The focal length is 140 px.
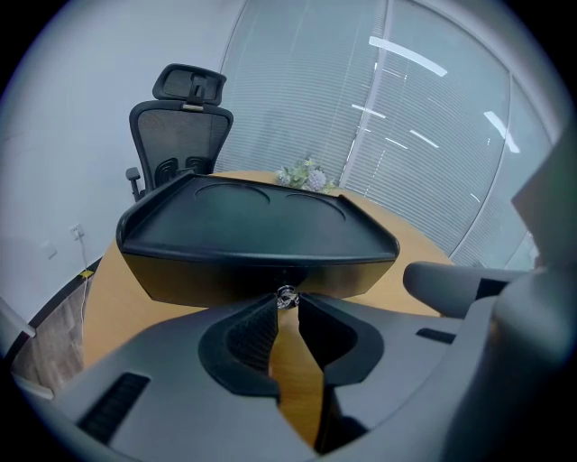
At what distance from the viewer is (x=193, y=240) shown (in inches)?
3.39

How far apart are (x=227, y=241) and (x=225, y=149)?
3.505 ft

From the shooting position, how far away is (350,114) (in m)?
0.558

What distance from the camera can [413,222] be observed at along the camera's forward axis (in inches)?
26.80

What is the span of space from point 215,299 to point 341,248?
0.118 metres

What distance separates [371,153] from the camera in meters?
0.617

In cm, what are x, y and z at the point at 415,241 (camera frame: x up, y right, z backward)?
(-3.7, 43.5, -36.5)

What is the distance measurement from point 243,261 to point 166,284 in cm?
7.4

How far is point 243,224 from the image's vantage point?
109 mm

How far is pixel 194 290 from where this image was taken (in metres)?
0.094

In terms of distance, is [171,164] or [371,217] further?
[171,164]

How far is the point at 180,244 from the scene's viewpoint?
0.262 feet

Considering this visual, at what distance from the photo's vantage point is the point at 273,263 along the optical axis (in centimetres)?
9.3

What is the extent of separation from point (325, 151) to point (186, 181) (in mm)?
766

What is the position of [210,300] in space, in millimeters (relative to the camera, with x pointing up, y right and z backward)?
(-61, -68, -102)

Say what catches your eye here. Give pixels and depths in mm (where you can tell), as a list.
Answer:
- box [256,235]: 103 mm
- knob [288,296]

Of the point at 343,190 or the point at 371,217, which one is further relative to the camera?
the point at 343,190

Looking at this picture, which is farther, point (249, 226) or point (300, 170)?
point (300, 170)
